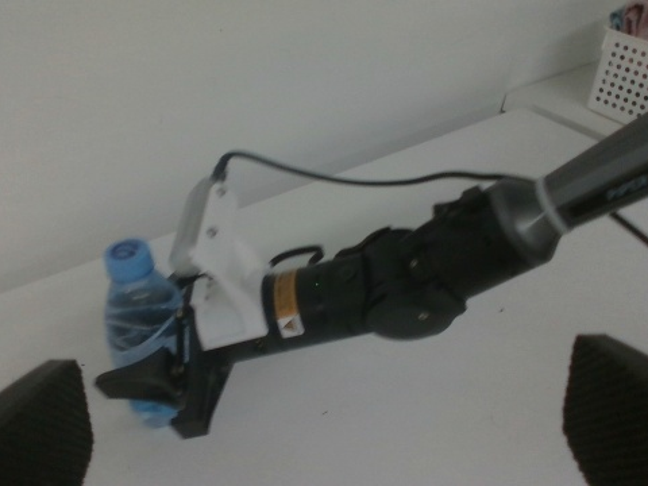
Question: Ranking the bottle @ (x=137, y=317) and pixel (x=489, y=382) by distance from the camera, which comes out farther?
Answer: pixel (x=489, y=382)

